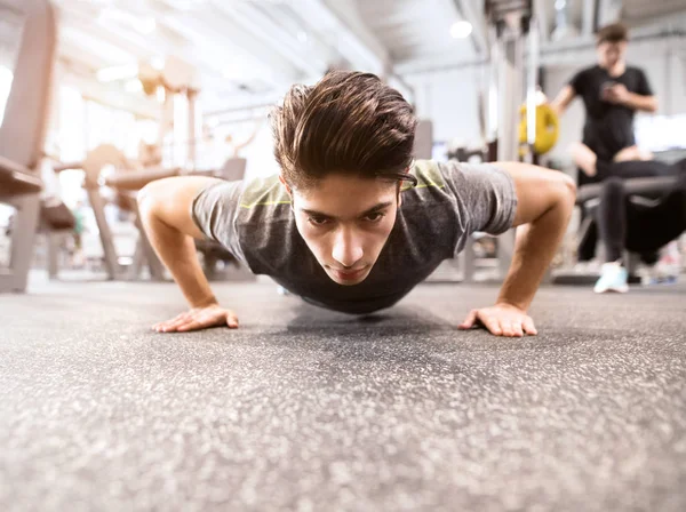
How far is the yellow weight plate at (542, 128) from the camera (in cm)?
212.3
